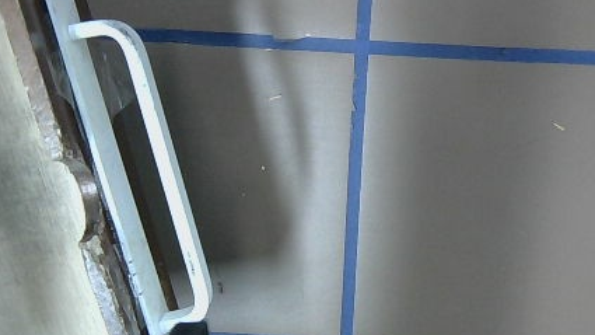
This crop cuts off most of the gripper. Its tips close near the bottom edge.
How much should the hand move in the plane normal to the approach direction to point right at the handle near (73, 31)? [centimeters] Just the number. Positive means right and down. (-15.1, -7.2)
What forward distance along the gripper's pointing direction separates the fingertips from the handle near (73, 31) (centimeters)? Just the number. 16.6
